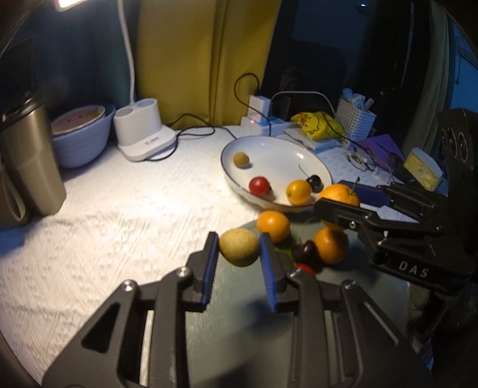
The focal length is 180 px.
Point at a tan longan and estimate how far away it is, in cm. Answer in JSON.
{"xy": [239, 247], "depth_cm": 10.8}
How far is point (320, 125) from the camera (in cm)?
36.5
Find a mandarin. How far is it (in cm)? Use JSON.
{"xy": [339, 194], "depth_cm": 13.8}
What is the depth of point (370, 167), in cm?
36.8
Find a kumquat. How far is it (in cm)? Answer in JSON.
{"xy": [273, 224], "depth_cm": 18.3}
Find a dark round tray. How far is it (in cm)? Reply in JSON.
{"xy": [241, 343], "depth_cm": 11.7}
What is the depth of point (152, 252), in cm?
16.9
